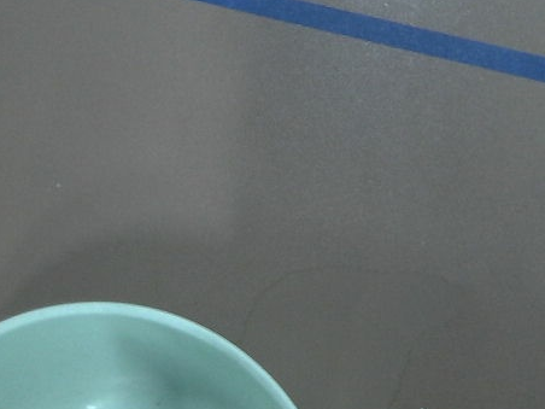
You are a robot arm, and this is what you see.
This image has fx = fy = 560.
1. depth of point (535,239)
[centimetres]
20.8 centimetres.
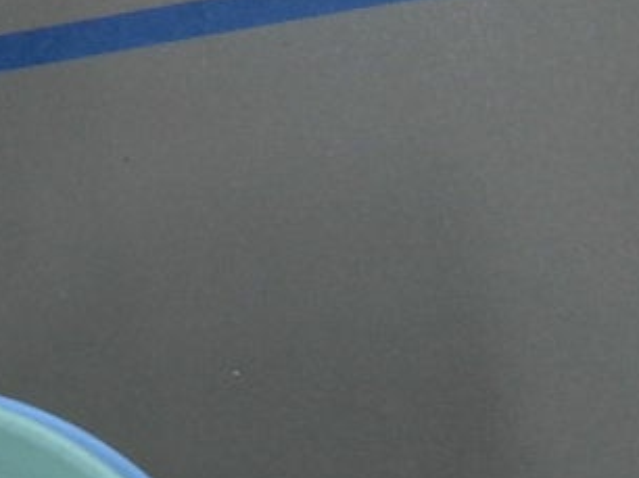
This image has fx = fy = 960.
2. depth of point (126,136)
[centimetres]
24.2 centimetres.
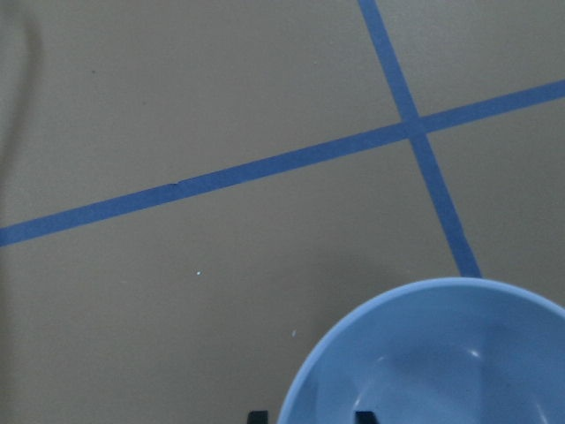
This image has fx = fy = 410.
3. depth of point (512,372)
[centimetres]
18.9 centimetres.
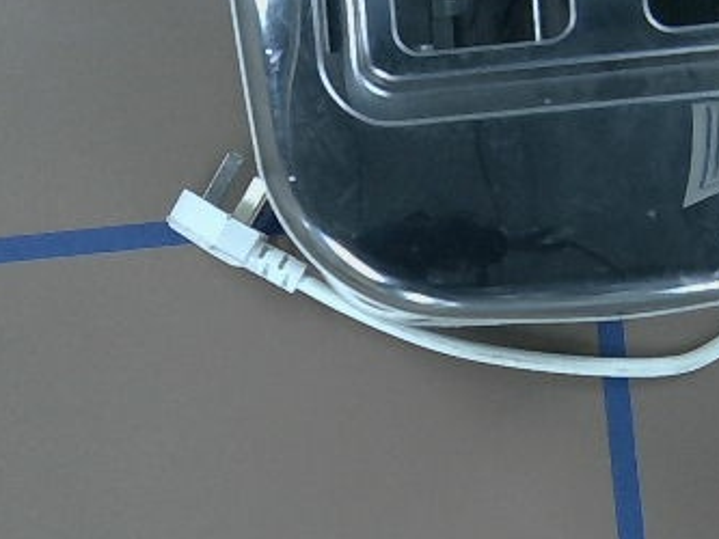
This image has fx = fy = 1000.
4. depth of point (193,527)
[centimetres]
39.0 centimetres.
